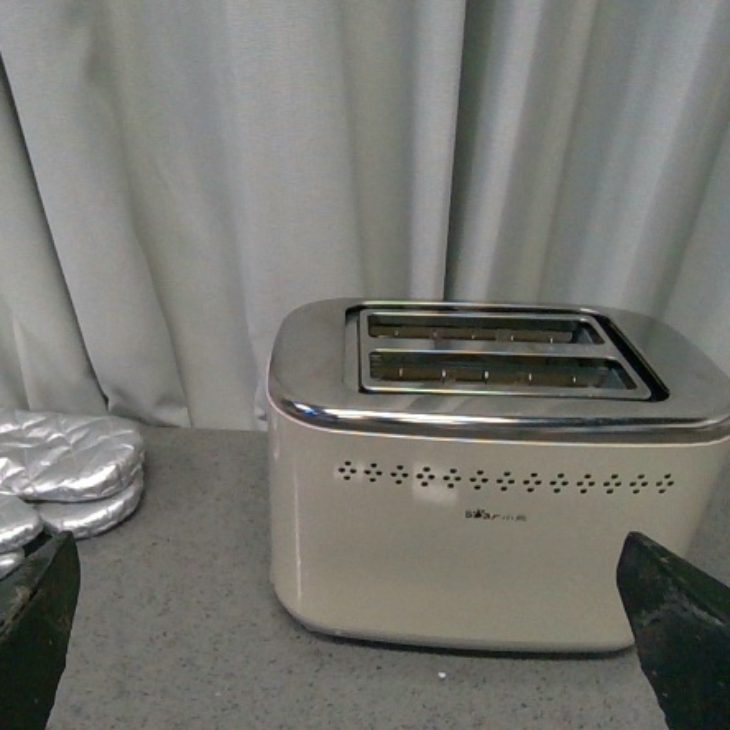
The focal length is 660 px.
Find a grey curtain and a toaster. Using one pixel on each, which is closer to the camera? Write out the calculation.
Grey curtain: at (166, 198), depth ≈ 54.1 cm
Toaster: at (495, 477), depth ≈ 33.0 cm
Comparison: 33.0 < 54.1
Closer: toaster
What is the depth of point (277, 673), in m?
0.403
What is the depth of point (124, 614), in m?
0.444
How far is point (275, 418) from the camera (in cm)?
35.3
